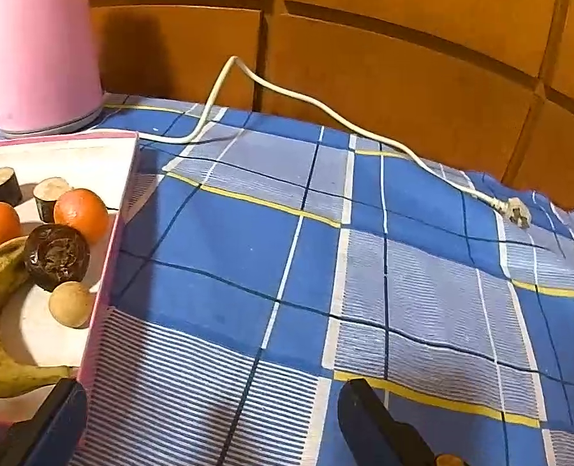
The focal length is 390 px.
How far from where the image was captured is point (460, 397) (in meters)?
0.223

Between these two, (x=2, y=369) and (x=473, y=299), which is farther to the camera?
(x=473, y=299)

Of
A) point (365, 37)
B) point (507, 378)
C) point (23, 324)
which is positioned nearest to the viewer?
point (23, 324)

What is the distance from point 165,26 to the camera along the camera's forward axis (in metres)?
0.486

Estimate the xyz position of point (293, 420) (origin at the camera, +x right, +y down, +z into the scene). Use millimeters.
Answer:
(6, 97, 189)

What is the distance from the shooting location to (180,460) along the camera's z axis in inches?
6.15

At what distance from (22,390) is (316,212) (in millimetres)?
277

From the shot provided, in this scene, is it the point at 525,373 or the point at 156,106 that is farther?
the point at 156,106

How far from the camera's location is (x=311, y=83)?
0.514 metres

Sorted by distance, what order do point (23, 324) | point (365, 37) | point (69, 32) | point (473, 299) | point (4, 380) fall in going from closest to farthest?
point (4, 380) < point (23, 324) < point (473, 299) < point (69, 32) < point (365, 37)

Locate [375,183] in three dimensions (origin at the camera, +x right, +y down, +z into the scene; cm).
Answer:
(9.9, -5.5, 42.6)

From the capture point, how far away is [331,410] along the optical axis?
0.199 m

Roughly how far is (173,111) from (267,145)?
0.454 feet

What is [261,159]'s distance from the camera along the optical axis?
16.45 inches

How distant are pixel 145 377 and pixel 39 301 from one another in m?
0.088

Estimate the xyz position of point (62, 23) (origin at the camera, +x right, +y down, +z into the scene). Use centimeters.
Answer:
(-23.1, -24.2, 33.8)

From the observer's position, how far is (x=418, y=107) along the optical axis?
19.89 inches

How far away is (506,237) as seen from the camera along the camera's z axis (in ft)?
1.217

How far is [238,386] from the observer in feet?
0.655

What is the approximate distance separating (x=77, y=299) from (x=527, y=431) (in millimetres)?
301

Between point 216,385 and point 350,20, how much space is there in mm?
464

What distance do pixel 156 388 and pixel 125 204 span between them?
0.488 feet

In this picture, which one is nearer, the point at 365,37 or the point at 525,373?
the point at 525,373
